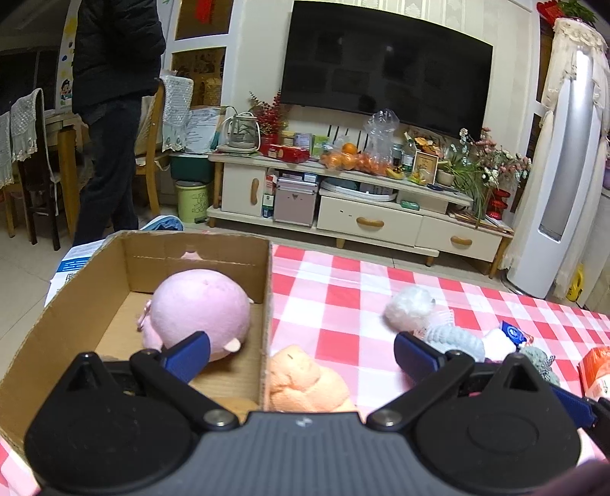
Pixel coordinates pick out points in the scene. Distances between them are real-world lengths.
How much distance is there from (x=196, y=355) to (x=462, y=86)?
5.347ft

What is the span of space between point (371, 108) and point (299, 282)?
4.008ft

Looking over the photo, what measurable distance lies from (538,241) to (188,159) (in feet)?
6.211

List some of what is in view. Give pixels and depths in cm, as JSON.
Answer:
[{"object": "box", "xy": [95, 290], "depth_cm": 25.1}, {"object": "cloth", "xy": [343, 301], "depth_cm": 40.4}, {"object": "pink plush", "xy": [198, 309], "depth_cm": 24.0}, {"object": "orange plush", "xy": [305, 378], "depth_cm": 21.3}]

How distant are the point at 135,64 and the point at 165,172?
2.963ft

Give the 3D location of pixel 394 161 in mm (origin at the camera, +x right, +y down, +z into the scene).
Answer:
(472, -536, 1356)

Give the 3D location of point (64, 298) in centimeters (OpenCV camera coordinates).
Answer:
(-21.9, 3.1, 19.2)

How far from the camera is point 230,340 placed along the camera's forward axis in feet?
0.828

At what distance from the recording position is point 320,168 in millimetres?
1246

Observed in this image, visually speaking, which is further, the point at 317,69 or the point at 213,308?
the point at 317,69

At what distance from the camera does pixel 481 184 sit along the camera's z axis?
1.215 meters

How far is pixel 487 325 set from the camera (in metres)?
0.385

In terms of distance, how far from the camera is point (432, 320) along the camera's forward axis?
32.8cm

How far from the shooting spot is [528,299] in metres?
0.464

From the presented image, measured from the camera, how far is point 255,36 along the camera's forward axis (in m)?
1.173

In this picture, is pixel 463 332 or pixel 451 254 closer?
pixel 463 332

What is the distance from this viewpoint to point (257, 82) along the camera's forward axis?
131.7cm

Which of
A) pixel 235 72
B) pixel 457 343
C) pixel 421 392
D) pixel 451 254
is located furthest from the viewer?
pixel 451 254
